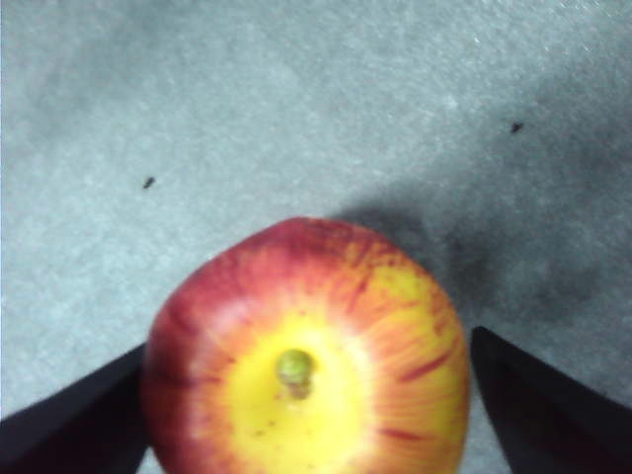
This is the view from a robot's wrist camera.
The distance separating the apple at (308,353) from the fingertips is 0.04 m.
